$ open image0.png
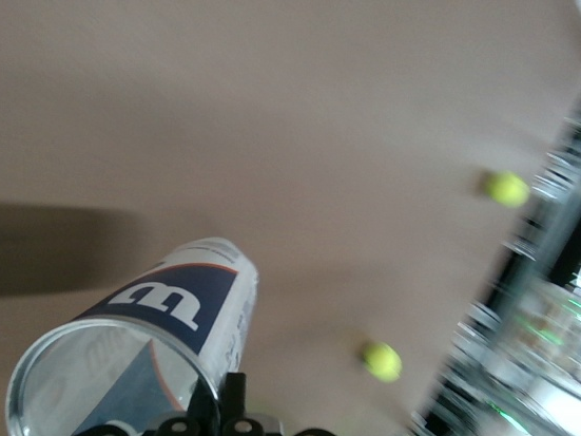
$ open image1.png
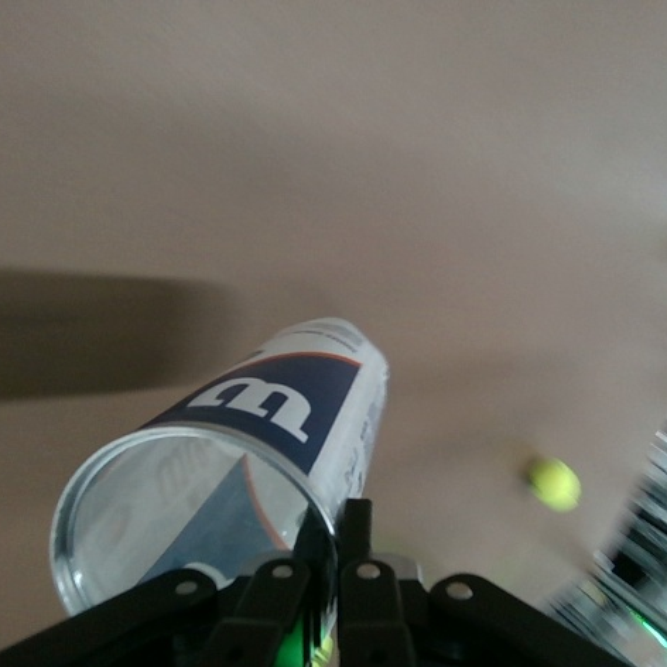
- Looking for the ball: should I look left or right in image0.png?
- right
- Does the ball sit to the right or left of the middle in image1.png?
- right
